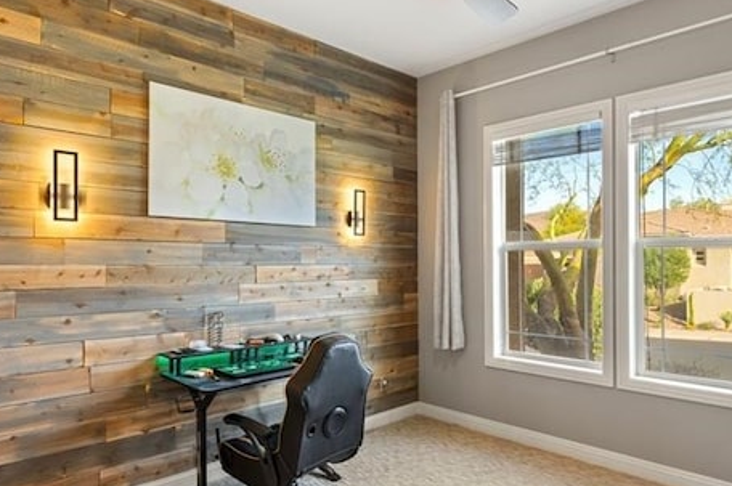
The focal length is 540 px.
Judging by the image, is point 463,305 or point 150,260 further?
point 463,305

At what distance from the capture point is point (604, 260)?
143 inches

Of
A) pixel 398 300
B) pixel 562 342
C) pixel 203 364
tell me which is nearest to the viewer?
pixel 203 364

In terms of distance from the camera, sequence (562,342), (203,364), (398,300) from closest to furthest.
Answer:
1. (203,364)
2. (562,342)
3. (398,300)

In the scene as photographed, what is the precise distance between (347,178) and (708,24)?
2.61m

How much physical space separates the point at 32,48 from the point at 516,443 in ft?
13.1

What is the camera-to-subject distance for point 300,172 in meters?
4.00

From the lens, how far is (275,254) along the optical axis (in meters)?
3.89

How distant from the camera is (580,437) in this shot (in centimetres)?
370

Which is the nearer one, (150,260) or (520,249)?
(150,260)

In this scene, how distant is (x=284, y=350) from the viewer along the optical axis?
3560mm

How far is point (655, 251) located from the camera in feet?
11.4

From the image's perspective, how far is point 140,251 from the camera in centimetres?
321

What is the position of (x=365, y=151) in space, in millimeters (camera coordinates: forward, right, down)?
(4531, -2, -759)

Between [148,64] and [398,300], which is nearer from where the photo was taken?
[148,64]

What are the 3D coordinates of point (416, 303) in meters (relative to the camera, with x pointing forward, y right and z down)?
(4.94, 0.47, 0.57)

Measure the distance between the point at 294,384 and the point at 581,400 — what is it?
2207 millimetres

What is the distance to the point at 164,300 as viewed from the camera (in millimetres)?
3299

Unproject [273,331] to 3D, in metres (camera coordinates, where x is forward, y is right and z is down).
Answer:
(3.86, -0.66, 0.64)

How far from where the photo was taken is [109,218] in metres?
3.10

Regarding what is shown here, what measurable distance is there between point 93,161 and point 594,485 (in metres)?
3.53

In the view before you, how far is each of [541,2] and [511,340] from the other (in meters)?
2.50

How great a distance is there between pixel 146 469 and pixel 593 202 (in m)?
3.42
